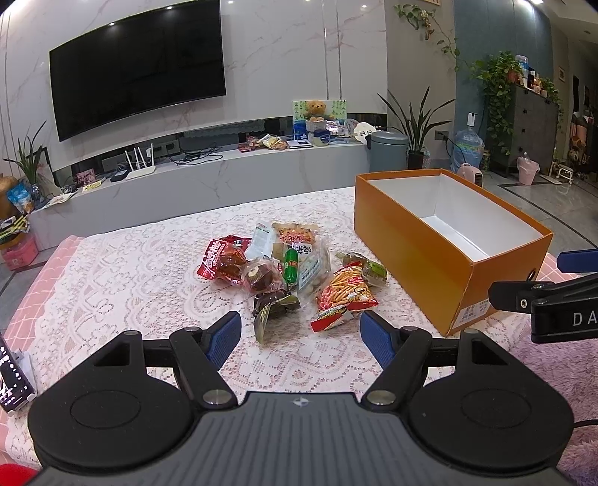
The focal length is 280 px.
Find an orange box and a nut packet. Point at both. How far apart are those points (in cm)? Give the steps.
Orange box: at (445, 252), depth ≈ 28.3 cm
Nut packet: at (347, 291), depth ≈ 32.0 cm
Difference in the image plane ≈ 11.7 cm
Depth difference = 32.0 − 28.3 = 3.7 cm
Distance = √(difference in the image plane² + depth difference²) = √(11.7² + 3.7²) = 12.3 cm
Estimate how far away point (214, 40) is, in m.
1.242
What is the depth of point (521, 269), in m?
0.290
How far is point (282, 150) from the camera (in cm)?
158.7
